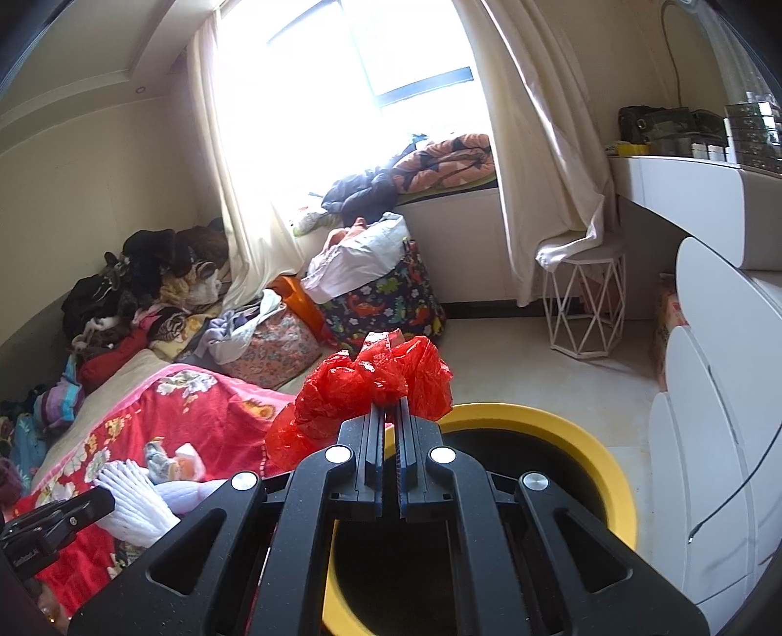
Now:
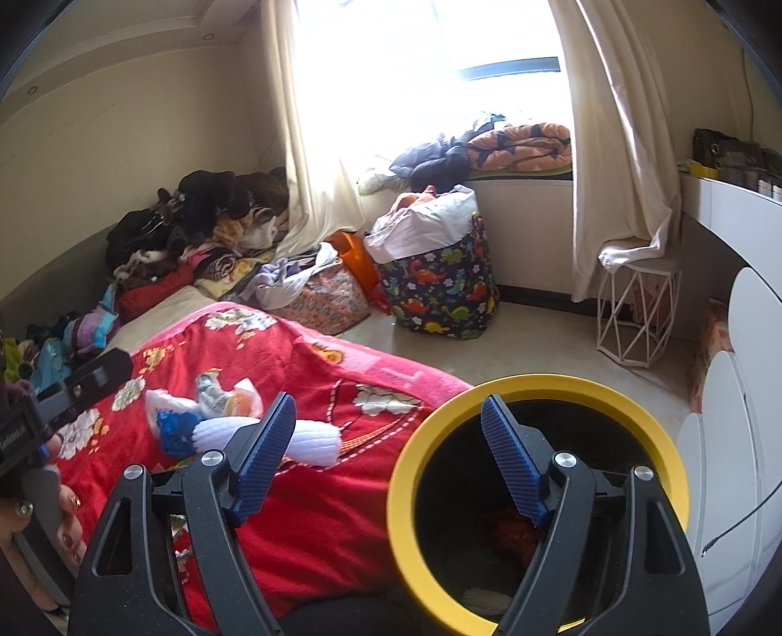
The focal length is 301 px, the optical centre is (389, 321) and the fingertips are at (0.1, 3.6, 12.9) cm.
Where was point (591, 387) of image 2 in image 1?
[509, 409]
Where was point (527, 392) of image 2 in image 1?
[449, 425]
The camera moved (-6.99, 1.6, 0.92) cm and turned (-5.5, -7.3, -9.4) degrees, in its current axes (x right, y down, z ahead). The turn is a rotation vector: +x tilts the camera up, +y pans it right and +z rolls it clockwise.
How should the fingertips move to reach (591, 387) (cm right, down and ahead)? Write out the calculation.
Match in image 1: (509, 409)
Lens distortion: too large to triangulate
Depth by eye ≈ 26.0 cm
Right of the camera ≈ 21.5 cm
Down from the camera ≈ 7.0 cm
From the fingertips = (right, down, depth) - fingertips = (21.5, 7.0, 26.0) - (0.1, 3.6, 12.9) = (21.4, 3.4, 13.1) cm
Would closing now pinch that exact spot? no
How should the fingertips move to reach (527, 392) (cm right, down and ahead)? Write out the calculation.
Match in image 1: (449, 425)
Lens distortion: too large to triangulate
Depth by eye ≈ 28.5 cm
Right of the camera ≈ 14.5 cm
Down from the camera ≈ 7.5 cm
From the fingertips = (right, down, depth) - fingertips = (14.5, 7.5, 28.5) - (0.1, 3.6, 12.9) = (14.4, 3.9, 15.6) cm
Would closing now pinch that exact spot? no
